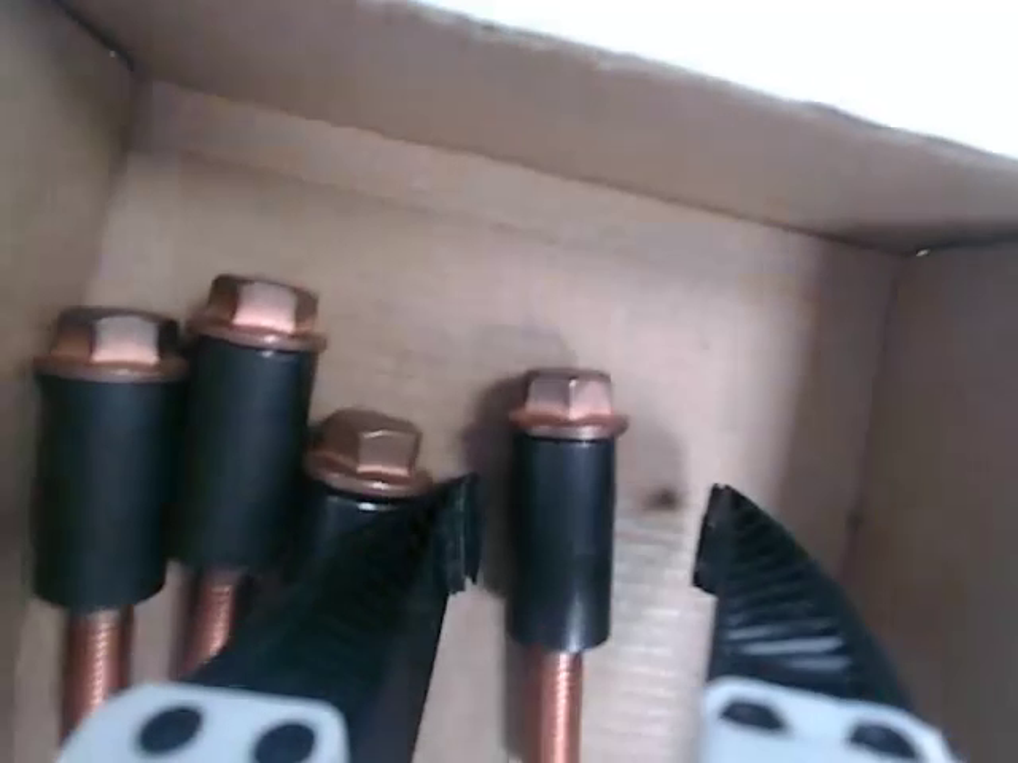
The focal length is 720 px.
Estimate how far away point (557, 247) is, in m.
0.120
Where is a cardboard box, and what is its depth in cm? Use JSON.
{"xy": [500, 202], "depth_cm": 11.8}
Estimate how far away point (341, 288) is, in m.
0.117
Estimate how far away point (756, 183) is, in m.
0.104
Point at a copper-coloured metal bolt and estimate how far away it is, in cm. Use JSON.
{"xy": [361, 453], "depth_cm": 10.3}
